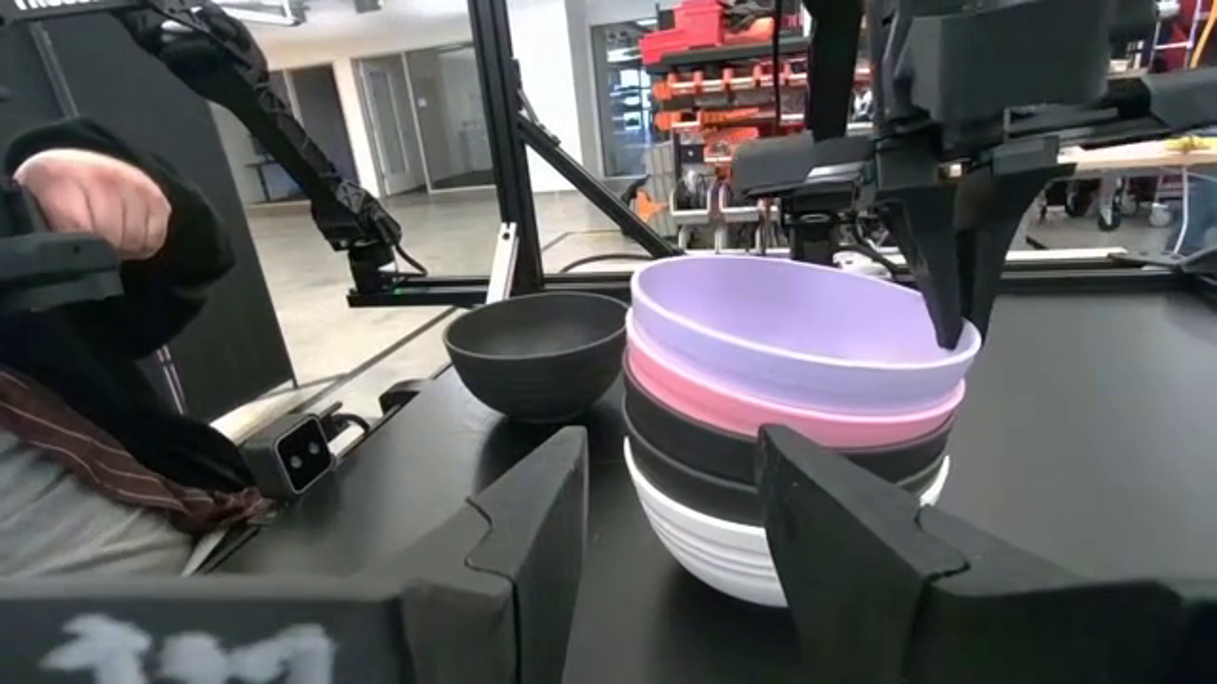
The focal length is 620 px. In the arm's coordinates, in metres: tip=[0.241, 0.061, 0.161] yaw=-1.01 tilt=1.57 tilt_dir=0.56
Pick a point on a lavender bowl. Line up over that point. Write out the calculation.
Lavender bowl: at (801, 333)
Where the gripper would land: below the image
Gap right in the image ≈ 0.085 m
Gap up in the image ≈ 0.210 m
Image right, in the arm's axes = (cos(yaw), sin(yaw)) = (cos(-1.01), sin(-1.01)) = (0.532, -0.847)
Image up, in the arm's axes = (-sin(yaw), cos(yaw)) = (0.847, 0.532)
Move = gap right * image right + gap up * image up = 0.085 * (0.532, -0.847) + 0.210 * (0.847, 0.532) = (0.223, 0.040) m
Goal = tip + move = (0.241, 0.061) + (0.223, 0.040) = (0.464, 0.101) m
Length of the move = sqrt(0.223^2 + 0.040^2) = 0.227 m
Already lined up (within 0.02 m)? 0.227 >= 0.02, so no
